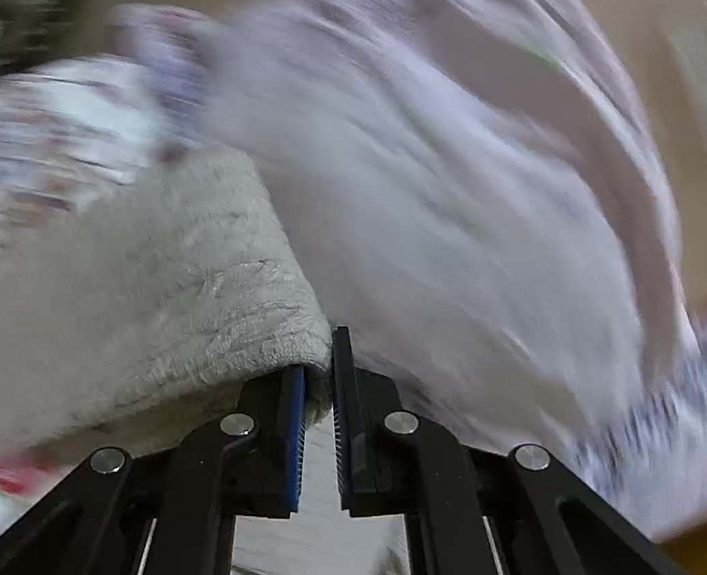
The nearer to the camera, of the spot at pixel (656, 434) and the spot at pixel (302, 565), is the spot at pixel (302, 565).
The camera is separated from the spot at pixel (364, 205) by 25.4 cm.
A string stretched from the spot at pixel (546, 15) to the spot at pixel (656, 434) would measure 51.1 cm.
In camera coordinates, the spot at pixel (157, 97) has a depth of 27.6 cm.
In this image, the depth of the spot at pixel (264, 432) is roughly 8.1 cm.
Measured from the camera, the farther of the spot at pixel (467, 393) and the spot at pixel (546, 15) is the spot at pixel (467, 393).
